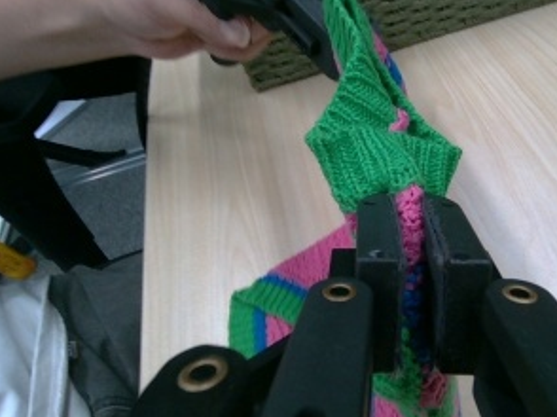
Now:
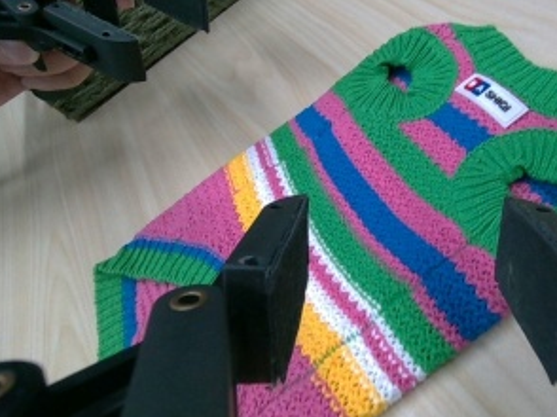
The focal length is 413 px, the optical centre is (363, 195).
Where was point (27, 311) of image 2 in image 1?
[206, 270]
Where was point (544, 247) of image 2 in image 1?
on the gripper
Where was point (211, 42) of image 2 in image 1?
[408, 69]
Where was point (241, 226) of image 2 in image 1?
hidden
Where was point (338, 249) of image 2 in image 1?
hidden
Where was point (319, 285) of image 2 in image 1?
hidden
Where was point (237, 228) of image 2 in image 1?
hidden
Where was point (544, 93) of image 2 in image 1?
out of view
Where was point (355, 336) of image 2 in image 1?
out of view
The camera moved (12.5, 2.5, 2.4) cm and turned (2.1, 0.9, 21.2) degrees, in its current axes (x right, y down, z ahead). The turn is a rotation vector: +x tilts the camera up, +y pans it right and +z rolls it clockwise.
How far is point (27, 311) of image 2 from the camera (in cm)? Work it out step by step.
Match in image 1: (206, 270)
Lens distortion: small
Corrected for the turn = (206, 270) rotated by (-2.1, -0.9, -21.2) degrees = (238, 340)
Shift in x = 238 - 27 = 211 px
Pixels from centre = 238 - 363 = -125 px
Depth = (focal length · move right - pixels from centre · move ahead) / shift = (413 · 12.5 - (-125) · 2.4) / 211 = (5162.5 - (-300)) / 211 = 5462.5 / 211 = 25.9 cm
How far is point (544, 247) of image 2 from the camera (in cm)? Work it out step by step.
Match in image 1: it moves with the camera, so can't triangulate
Estimated depth ≈ 7.9 cm
